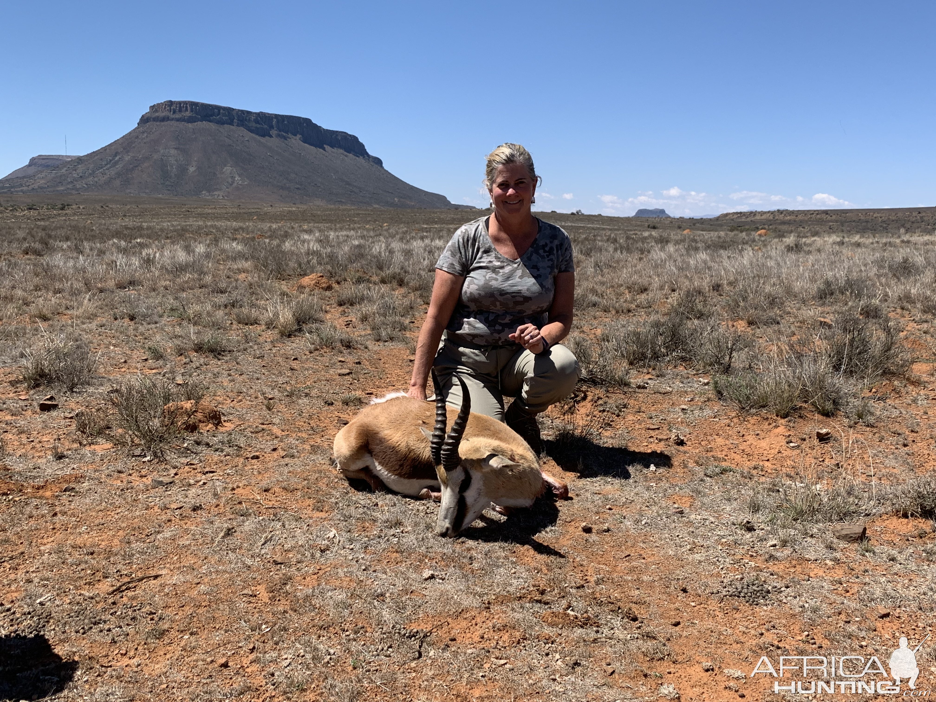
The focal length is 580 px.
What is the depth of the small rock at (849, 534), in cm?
331.4
